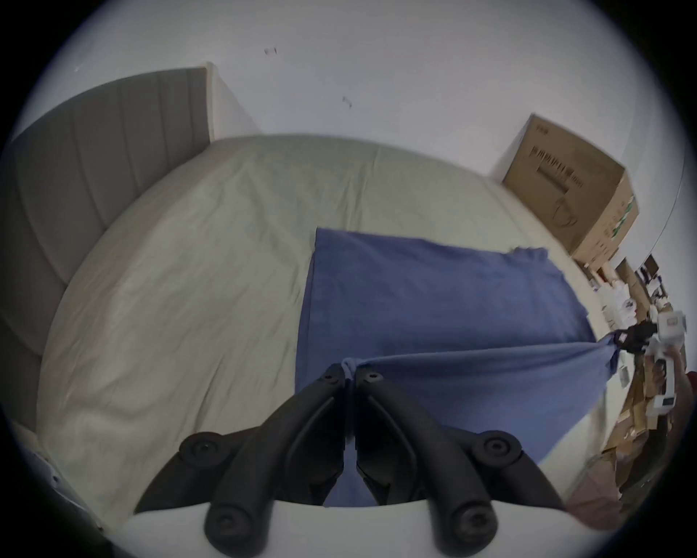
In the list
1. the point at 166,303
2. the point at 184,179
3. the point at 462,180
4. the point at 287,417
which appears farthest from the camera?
the point at 462,180

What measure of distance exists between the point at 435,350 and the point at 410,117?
3.022ft

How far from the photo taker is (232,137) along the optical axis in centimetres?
67.5

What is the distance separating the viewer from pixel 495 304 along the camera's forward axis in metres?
0.256

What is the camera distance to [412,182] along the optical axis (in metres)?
0.496

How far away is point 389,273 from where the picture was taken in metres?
0.260

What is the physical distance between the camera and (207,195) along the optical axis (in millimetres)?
330

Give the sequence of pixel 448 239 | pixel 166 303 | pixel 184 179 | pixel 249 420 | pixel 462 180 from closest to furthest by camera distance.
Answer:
pixel 249 420
pixel 166 303
pixel 448 239
pixel 184 179
pixel 462 180

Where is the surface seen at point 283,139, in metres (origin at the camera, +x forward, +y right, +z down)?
(0.635, -0.244, -0.527)

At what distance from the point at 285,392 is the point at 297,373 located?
0.81 inches

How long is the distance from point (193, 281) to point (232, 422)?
0.169 meters

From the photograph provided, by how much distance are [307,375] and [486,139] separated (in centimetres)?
119.3

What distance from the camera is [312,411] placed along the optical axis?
0.066m

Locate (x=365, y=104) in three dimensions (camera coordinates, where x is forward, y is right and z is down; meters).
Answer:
(0.638, 0.066, -0.714)

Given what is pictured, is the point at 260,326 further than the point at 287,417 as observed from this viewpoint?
Yes

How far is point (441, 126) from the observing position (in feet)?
2.295

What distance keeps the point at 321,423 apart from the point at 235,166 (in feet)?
1.897

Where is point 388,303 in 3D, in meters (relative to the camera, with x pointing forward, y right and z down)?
(0.230, 0.045, 0.027)

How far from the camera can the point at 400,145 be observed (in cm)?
78.5

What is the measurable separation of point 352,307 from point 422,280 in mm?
105

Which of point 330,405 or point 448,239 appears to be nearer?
point 330,405

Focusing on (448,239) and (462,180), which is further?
(462,180)

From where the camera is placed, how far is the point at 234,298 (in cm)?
20.5
